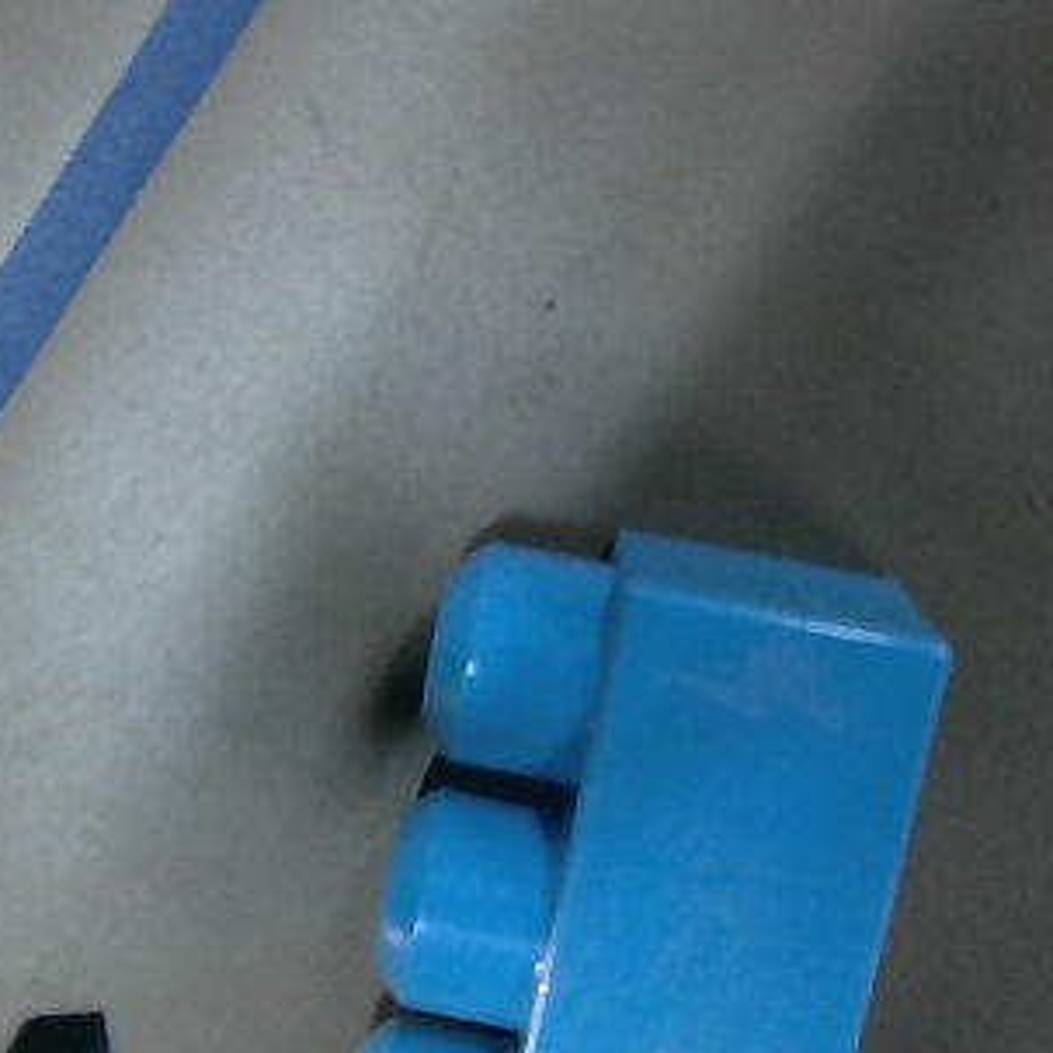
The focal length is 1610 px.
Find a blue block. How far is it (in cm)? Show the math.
Pixel: (641, 974)
Opposite edges: (392, 871), (877, 965)
Size in the image = √((877 − 392)² + (965 − 871)²) = 494 px
True size ≈ 5.8 cm
Distance = focal length × true size / size in the image = 1610 × 5.8 / 494 = 18.9 cm
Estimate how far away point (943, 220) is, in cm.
20.2
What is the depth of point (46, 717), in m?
0.216
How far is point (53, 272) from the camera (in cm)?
20.7
